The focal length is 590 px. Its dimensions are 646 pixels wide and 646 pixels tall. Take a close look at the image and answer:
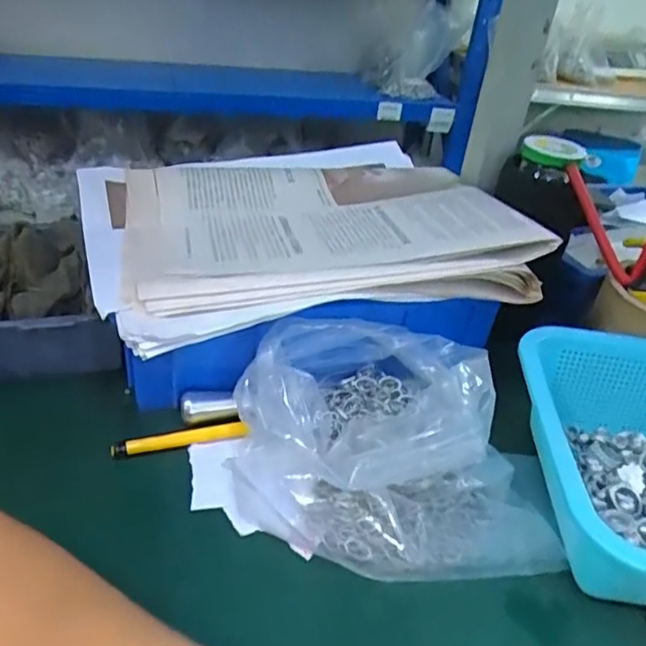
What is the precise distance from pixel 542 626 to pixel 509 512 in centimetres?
6.6

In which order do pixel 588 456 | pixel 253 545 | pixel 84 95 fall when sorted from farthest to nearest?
1. pixel 84 95
2. pixel 588 456
3. pixel 253 545

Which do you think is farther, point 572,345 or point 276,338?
point 572,345

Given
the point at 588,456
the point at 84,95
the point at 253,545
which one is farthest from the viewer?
the point at 84,95

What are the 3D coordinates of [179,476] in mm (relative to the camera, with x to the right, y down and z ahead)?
(-90, 96, 369)

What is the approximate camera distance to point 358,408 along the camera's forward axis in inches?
15.08

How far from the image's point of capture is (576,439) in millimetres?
415

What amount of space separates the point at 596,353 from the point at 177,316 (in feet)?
0.93

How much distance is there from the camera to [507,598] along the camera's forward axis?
1.052 ft

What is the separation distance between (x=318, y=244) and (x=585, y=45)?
147.6 cm

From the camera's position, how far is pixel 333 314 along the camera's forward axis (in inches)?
14.76

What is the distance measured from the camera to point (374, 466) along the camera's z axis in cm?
31.4

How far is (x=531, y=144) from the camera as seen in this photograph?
17.18 inches

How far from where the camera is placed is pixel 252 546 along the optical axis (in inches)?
13.36

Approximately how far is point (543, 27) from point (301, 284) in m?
0.27

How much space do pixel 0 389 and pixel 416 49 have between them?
144.5 centimetres

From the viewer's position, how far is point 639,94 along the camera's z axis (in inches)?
64.05

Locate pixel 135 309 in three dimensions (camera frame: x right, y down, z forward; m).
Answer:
(-0.108, -0.008, 0.338)

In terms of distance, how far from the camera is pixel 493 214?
40.7 cm

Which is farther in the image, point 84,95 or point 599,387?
point 84,95

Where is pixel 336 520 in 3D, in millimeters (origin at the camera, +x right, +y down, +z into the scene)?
(8, 116, 345)

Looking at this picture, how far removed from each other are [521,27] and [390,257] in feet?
0.65
